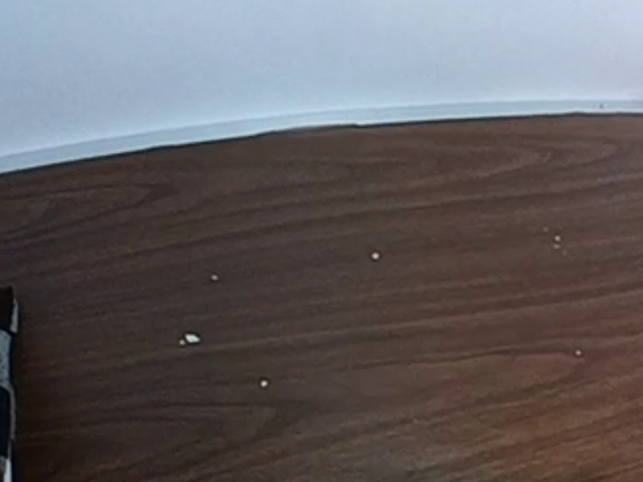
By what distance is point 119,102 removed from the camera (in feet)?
1.65

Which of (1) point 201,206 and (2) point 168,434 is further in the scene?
(1) point 201,206

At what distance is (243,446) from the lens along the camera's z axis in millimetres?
360

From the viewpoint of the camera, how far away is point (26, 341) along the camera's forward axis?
1.287 ft

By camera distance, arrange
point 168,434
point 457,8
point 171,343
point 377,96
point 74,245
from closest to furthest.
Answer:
1. point 168,434
2. point 171,343
3. point 74,245
4. point 457,8
5. point 377,96

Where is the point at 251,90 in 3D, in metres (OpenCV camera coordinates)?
(-0.059, -0.122, 0.526)

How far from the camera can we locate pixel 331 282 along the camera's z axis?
17.10 inches

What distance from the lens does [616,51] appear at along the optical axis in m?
0.57

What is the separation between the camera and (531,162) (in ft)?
1.72

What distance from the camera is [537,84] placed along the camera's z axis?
58.6 cm

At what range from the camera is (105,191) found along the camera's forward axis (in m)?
0.47

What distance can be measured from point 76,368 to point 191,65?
24.3 cm

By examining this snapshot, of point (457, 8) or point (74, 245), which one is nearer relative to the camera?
point (74, 245)

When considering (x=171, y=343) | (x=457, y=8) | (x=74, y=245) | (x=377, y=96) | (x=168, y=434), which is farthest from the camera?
(x=377, y=96)

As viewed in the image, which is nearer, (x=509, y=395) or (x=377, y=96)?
(x=509, y=395)

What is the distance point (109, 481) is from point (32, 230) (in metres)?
0.20

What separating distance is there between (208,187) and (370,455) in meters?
0.23

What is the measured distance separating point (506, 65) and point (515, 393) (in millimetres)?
311

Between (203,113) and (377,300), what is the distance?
223 millimetres

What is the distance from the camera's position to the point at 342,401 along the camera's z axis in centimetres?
38.1

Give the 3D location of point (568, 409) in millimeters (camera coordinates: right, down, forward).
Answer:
(155, 107, 384)

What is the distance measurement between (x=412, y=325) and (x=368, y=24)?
24.1 centimetres

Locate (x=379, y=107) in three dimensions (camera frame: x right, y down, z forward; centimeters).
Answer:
(4.9, -11.6, 56.1)
